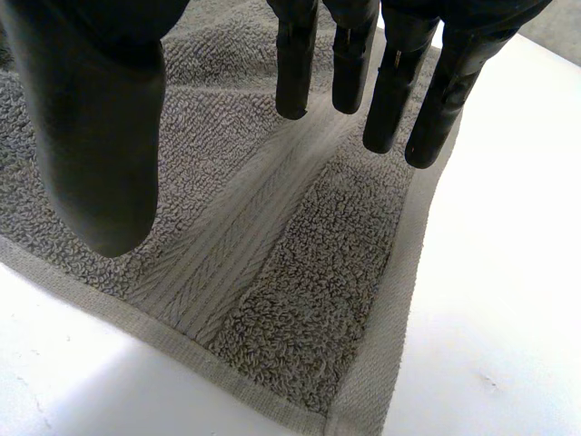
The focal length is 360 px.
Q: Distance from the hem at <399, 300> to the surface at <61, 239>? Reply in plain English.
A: Approximately 16.1 centimetres.
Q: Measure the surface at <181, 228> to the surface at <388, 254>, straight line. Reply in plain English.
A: The distance is about 10.8 centimetres.
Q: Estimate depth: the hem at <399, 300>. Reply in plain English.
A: The depth is 17.8 centimetres.
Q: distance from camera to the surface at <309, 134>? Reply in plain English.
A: It's about 22.8 centimetres away.
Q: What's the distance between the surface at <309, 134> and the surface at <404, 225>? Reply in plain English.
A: Somewhere around 8.2 centimetres.
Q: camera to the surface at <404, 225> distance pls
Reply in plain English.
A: Its depth is about 20.6 centimetres.
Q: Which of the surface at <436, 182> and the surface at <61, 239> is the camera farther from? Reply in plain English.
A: The surface at <436, 182>.
